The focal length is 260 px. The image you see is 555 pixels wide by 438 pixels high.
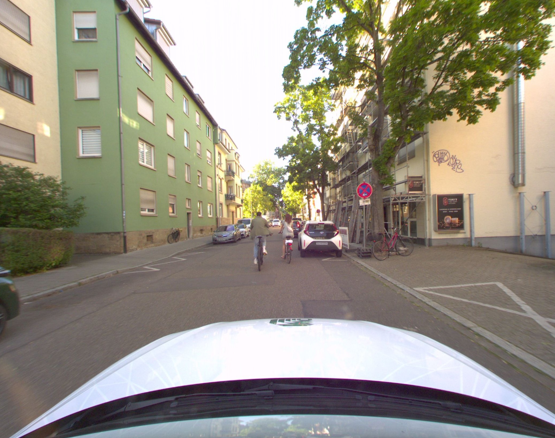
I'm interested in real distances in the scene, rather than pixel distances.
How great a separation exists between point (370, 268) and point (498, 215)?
25.6 feet

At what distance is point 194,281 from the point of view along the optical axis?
7.02m

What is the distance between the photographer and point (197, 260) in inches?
451

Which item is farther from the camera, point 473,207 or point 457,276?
point 473,207

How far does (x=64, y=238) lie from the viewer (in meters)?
9.68

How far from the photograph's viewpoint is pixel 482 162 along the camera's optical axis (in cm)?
1125

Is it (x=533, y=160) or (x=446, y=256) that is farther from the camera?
(x=533, y=160)

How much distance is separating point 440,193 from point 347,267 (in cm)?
642

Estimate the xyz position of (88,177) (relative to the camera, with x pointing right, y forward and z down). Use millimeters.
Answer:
(-9733, 13792, -2121)

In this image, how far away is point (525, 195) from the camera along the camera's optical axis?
36.8 ft

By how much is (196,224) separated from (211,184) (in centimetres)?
712

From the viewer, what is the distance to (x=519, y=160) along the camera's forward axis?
10.8 metres

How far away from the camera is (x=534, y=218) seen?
11.2 meters

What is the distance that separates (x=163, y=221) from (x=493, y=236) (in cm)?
1886

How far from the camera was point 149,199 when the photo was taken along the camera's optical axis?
16822mm

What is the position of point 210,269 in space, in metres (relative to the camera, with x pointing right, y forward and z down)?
(-2.32, 9.08, 1.72)

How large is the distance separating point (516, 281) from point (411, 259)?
11.3ft

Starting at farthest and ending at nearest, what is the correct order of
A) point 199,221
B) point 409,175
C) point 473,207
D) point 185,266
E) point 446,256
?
1. point 199,221
2. point 409,175
3. point 473,207
4. point 185,266
5. point 446,256

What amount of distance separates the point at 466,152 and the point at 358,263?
24.4 ft

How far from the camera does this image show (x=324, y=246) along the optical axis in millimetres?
10375

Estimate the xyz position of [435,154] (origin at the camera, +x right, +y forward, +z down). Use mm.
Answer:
(7018, 11332, -2841)

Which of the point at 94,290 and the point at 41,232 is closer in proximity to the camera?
the point at 94,290

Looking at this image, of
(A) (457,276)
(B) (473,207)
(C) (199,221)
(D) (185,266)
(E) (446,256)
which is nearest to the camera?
(A) (457,276)
